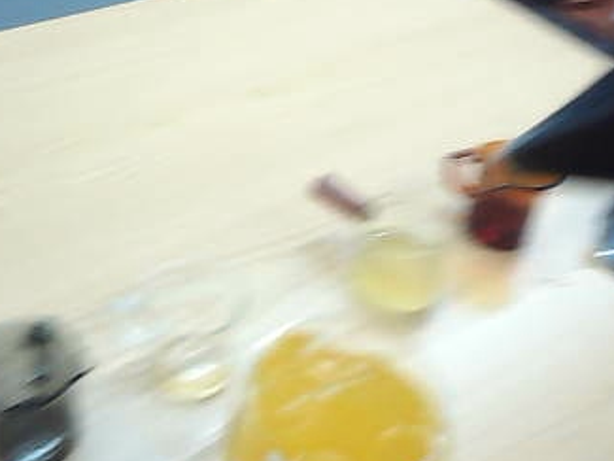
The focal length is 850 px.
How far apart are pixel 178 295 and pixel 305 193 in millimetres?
141

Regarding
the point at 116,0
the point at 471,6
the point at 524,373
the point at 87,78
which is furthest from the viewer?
the point at 116,0

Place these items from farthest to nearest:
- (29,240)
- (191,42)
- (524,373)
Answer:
(191,42) > (29,240) > (524,373)

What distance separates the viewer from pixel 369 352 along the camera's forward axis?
0.543 m

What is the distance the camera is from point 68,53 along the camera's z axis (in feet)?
2.497

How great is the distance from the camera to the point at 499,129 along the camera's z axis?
74.3 cm

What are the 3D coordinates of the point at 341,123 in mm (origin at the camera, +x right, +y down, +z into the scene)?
(29, -91, 726)

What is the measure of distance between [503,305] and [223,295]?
0.621 ft

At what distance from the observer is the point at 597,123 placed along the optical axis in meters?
0.282

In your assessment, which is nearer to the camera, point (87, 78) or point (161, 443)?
point (161, 443)

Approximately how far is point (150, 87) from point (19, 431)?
1.232 ft

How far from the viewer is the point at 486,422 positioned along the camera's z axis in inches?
20.12

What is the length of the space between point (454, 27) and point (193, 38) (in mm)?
270

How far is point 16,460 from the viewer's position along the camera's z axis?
449mm

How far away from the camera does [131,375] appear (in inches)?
20.19

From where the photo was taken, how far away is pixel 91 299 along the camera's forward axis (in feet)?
1.813

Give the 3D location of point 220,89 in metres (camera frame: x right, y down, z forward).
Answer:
(-0.076, -0.123, 0.744)

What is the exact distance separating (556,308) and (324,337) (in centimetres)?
16.5

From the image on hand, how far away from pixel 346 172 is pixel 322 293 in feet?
0.441

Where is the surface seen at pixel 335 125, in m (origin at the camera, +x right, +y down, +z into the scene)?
(0.024, -0.089, 0.723)

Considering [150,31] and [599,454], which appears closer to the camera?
[599,454]

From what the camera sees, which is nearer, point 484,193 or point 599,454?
point 599,454

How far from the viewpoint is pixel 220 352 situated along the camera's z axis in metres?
0.531
